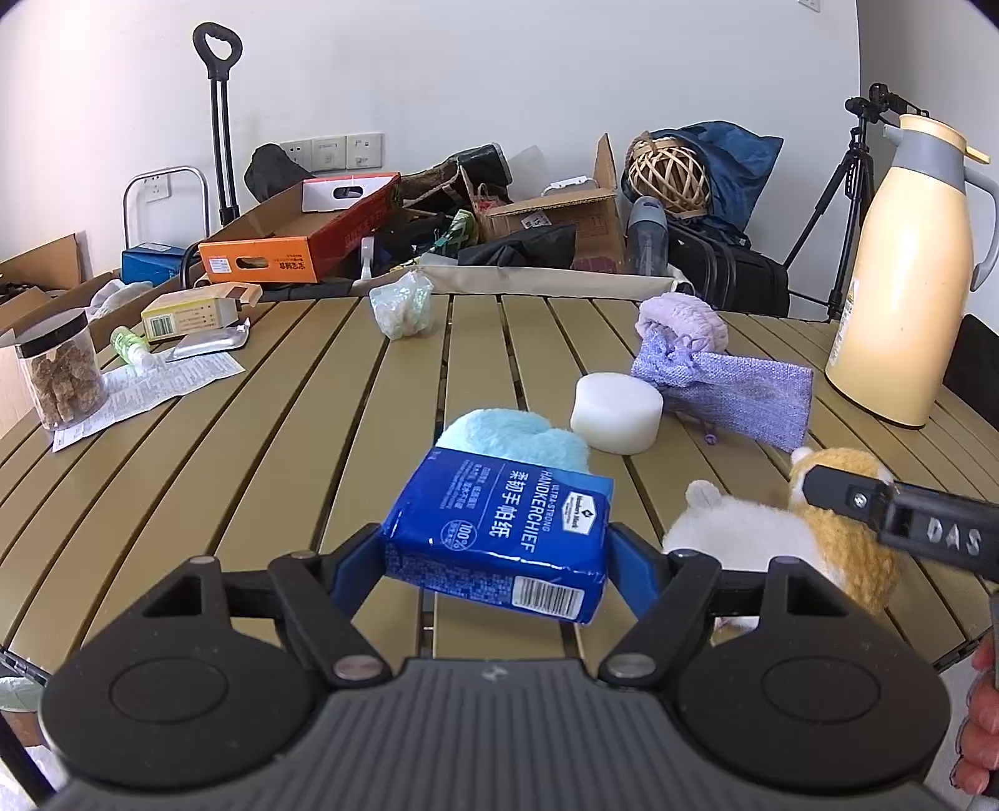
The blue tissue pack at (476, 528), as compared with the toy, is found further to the left in the image.
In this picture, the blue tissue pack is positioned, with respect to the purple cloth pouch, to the left.
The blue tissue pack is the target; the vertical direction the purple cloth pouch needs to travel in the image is down.
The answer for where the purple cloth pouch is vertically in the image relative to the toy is up.
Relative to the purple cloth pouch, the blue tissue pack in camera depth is closer.
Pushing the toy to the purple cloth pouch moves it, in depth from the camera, farther
